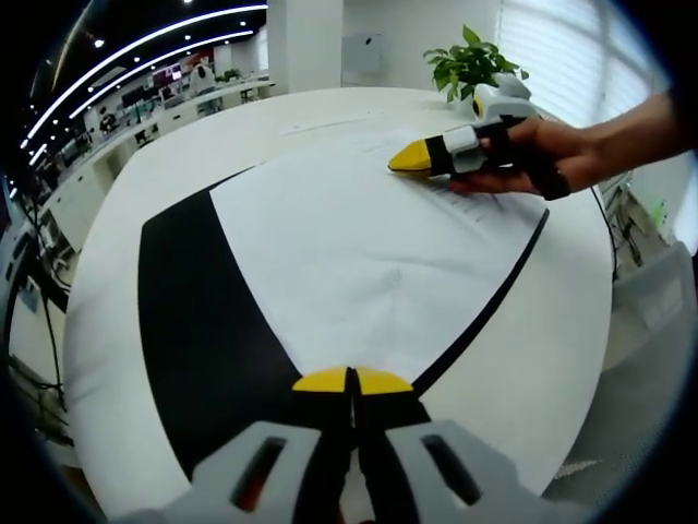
Prompt: Can you tell if the surface at 512,250 is more than 0.1 m away from the camera?
Response: yes

Prompt: Which lies at the greater depth: the surface at 301,90 or the surface at 393,390? Use a full sentence.
Response: Between the surface at 301,90 and the surface at 393,390, the one lying at greater depth is the surface at 301,90.

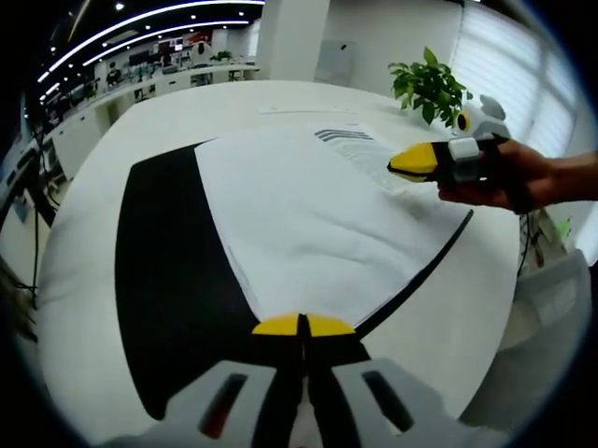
Prompt: Can you tell if the potted plant at 429,86 is more than 1 m away from the camera?
Response: no

Prompt: Which lies at the greater depth: the surface at 332,220 or the surface at 205,148? Use a full sentence.
Response: Between the surface at 332,220 and the surface at 205,148, the one lying at greater depth is the surface at 205,148.

